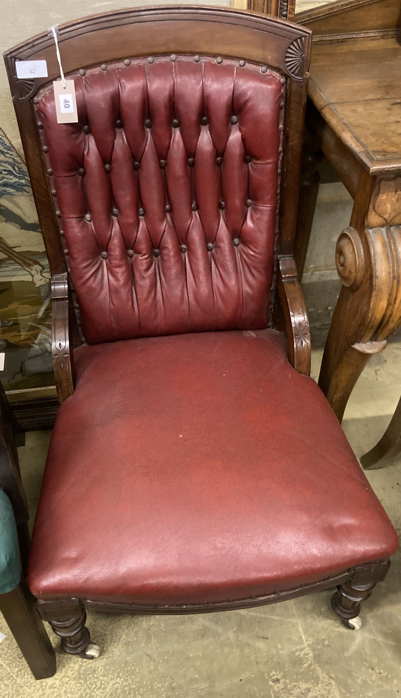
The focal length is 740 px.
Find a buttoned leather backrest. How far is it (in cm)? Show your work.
Pixel: (168, 194)
Edges: (164, 332), (174, 56)
Size in pixels = sqrt((174 - 164)**2 + (332 - 56)**2) = 276 px
Actual size ~ 49.0 cm
Depth = focal length * actual size / size in pixels = 740 * 49.0 / 276 = 131.4 cm
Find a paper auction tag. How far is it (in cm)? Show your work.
Pixel: (65, 102)
Edges: (61, 80), (68, 123)
Size in pixels = sqrt((68 - 61)**2 + (123 - 80)**2) = 44 px
Actual size ~ 7.0 cm
Depth = focal length * actual size / size in pixels = 740 * 7.0 / 44 = 117.7 cm
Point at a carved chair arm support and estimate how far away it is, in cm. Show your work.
Pixel: (61, 337)
Edges: (60, 274), (63, 401)
Size in pixels = sqrt((63 - 60)**2 + (401 - 274)**2) = 127 px
Actual size ~ 22.7 cm
Depth = focal length * actual size / size in pixels = 740 * 22.7 / 127 = 132.3 cm
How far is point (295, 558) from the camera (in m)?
1.116
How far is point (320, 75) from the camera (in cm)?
134.6
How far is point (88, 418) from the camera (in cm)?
127.4
